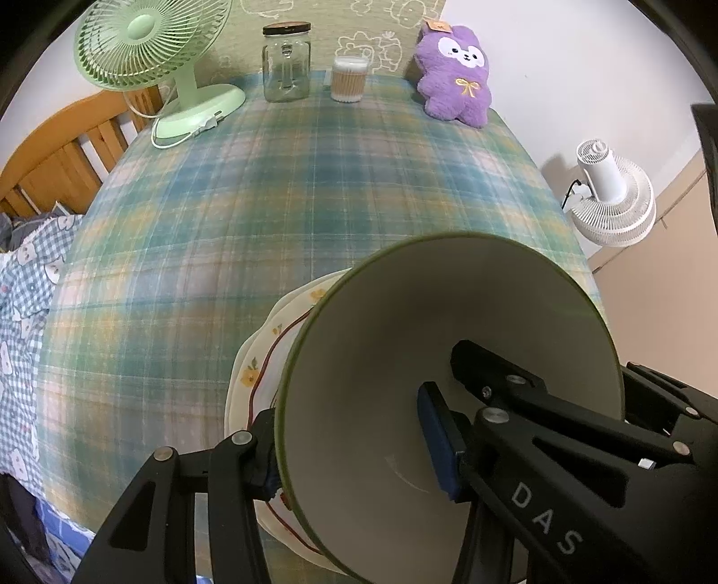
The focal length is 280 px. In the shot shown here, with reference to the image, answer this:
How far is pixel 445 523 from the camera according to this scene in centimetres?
8.9

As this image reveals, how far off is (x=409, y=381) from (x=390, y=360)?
1.3cm

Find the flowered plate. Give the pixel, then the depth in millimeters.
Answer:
(255, 373), 147 millimeters

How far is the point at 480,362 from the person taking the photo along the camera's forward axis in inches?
4.08

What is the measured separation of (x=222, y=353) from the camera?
189 millimetres

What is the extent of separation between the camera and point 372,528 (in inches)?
2.98

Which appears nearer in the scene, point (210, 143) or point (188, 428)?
point (188, 428)

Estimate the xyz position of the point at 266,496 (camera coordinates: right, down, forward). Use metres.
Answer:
(-0.026, 0.051, 0.061)

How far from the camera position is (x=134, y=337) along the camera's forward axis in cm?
18.0

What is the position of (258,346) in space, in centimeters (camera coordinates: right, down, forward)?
(-6.1, 2.0, 15.5)

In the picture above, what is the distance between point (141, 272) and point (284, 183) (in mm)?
173

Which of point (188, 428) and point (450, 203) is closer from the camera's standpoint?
point (188, 428)

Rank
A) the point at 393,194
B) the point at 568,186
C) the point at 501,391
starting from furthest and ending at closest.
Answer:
the point at 568,186 → the point at 393,194 → the point at 501,391

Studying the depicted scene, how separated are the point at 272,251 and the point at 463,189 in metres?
0.231

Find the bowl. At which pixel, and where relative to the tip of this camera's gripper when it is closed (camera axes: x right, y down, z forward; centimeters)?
[404,329], offset (1.8, -2.8, -1.8)

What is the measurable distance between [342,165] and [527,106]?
0.549 meters

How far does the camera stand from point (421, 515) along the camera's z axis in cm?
9.0

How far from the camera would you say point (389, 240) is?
0.812 ft

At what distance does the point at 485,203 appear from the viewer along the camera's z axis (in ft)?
0.958
